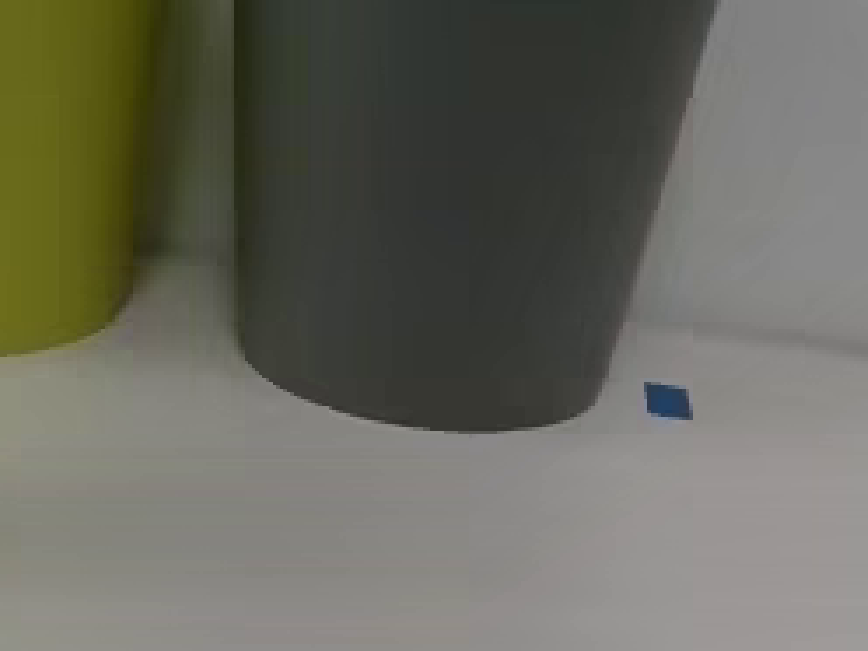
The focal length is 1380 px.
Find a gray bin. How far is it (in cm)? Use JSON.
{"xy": [467, 71], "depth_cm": 46.4}
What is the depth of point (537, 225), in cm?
49.8
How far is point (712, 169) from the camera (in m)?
0.656
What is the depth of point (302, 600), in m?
0.399
